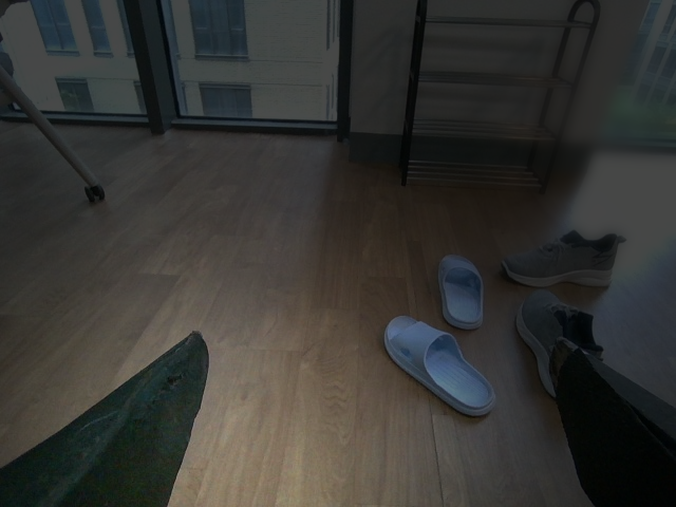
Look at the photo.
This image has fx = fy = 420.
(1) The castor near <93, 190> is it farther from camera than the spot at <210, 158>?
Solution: no
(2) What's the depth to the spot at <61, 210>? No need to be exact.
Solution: about 51 in
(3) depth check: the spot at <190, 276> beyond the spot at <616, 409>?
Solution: yes
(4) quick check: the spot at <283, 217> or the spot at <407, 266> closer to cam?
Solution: the spot at <407, 266>
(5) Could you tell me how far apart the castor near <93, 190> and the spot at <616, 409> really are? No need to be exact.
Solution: about 61 in
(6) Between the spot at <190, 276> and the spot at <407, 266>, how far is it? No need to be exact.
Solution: about 20 in
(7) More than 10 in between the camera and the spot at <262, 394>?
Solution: yes
